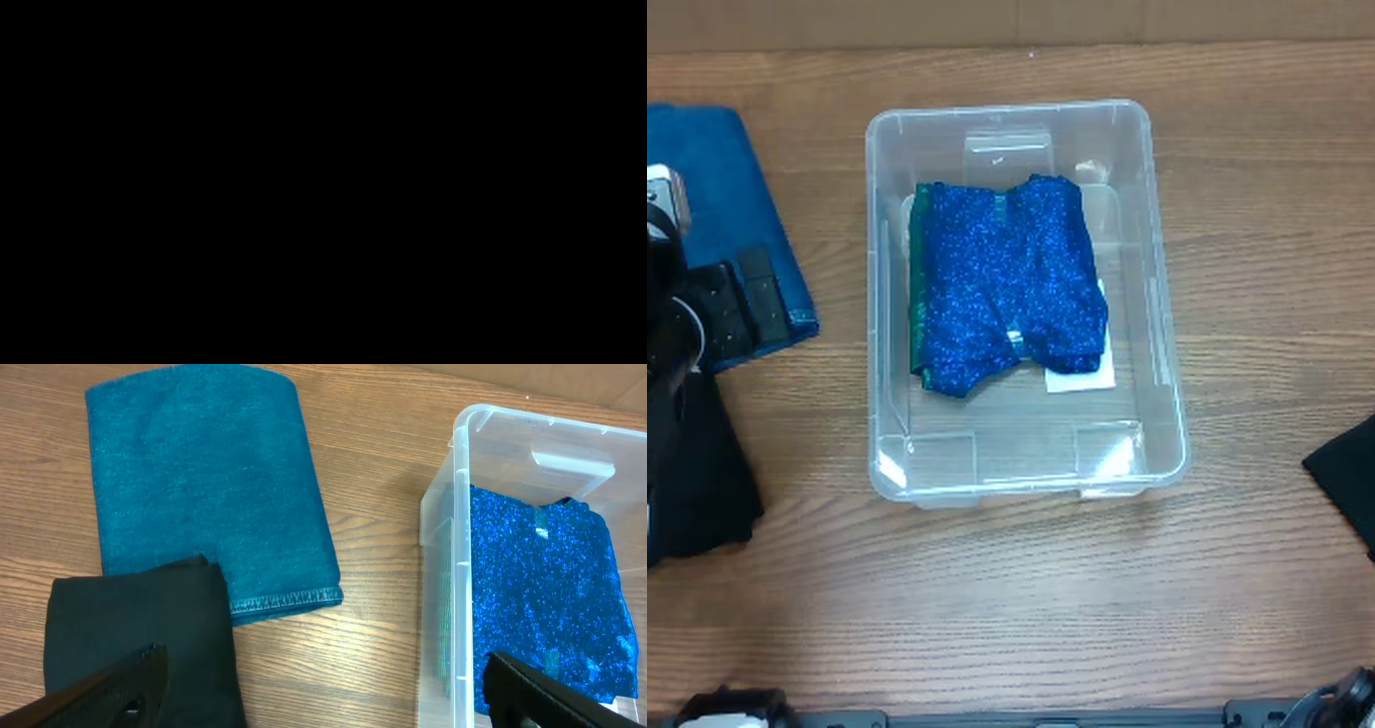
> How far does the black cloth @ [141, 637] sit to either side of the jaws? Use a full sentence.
The lateral shift required before the jaws line up with the black cloth @ [141, 637] is 14.5 cm left.
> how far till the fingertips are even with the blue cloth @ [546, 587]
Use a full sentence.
The approach depth from the fingertips to the blue cloth @ [546, 587] is about 21.3 cm.
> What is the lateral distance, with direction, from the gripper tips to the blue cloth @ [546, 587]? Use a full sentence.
The off-center distance of the blue cloth @ [546, 587] from the gripper centerline is 22.8 cm right.
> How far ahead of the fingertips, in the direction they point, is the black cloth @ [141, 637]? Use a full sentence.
The black cloth @ [141, 637] lies ahead of the gripper tips, along the gripper axis, by 13.1 cm.
